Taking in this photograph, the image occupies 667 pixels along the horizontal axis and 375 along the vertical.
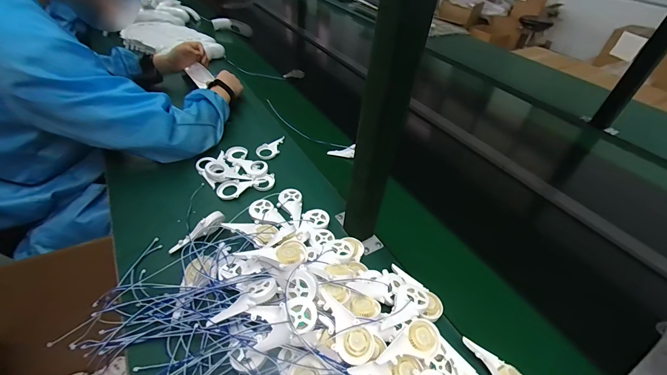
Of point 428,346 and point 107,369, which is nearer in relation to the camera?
point 428,346

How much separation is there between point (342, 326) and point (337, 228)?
200 millimetres

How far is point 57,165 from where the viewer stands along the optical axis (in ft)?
2.086

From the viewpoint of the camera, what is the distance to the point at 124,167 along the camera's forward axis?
61.3cm

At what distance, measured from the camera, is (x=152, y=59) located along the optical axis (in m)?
0.861

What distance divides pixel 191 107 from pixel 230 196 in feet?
0.906

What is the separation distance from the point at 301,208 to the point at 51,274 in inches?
20.46

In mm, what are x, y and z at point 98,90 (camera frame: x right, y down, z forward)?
(-403, -166, 527)

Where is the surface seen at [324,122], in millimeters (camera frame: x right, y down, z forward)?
(-31, -215, 1022)

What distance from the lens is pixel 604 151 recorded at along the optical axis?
3.135ft

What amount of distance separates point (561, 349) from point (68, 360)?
3.587 ft

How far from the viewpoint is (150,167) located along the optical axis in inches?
24.77

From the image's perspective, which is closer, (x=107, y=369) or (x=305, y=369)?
(x=305, y=369)

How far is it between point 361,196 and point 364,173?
4.4 centimetres

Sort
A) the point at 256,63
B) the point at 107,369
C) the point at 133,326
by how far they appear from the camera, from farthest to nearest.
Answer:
the point at 256,63, the point at 107,369, the point at 133,326

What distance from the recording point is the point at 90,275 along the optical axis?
66.7 cm

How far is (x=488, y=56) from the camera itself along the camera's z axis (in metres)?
1.571

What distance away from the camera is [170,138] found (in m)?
0.611

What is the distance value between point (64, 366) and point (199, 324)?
0.697 meters

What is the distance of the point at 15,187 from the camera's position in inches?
23.54

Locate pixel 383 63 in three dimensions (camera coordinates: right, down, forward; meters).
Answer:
(0.055, -0.134, 0.334)

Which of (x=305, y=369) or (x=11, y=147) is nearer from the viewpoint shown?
(x=305, y=369)

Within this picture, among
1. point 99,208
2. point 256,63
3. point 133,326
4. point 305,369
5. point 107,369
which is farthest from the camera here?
point 256,63
